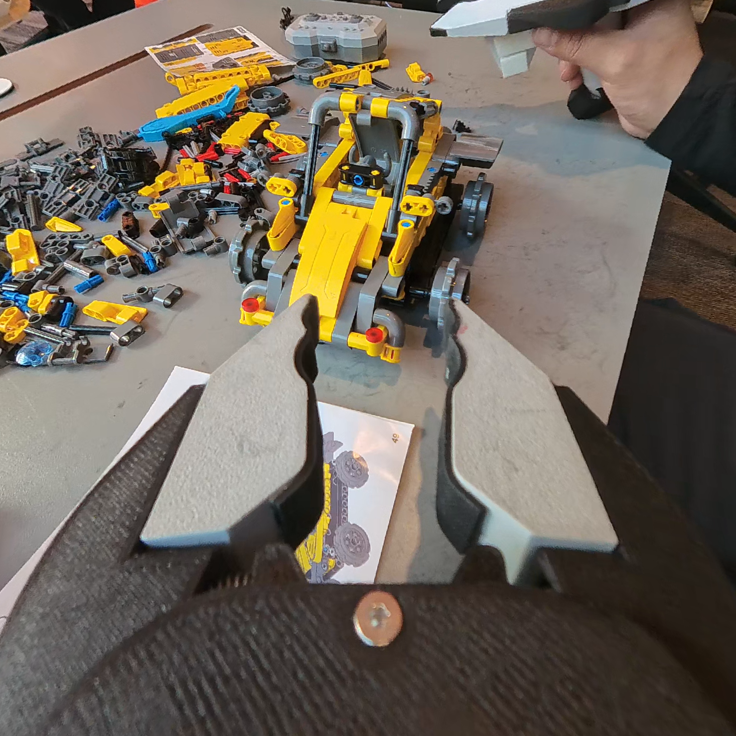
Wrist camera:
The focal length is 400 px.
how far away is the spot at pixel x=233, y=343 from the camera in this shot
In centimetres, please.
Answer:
roughly 22.3 cm
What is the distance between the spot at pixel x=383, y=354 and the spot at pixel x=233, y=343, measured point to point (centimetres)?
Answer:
roughly 8.7 cm
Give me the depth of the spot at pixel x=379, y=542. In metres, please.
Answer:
roughly 0.163 m
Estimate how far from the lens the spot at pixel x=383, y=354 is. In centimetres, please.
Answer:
roughly 19.1 cm
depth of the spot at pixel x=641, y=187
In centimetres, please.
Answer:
roughly 27.6 cm
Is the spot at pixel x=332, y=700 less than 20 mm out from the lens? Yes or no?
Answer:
no
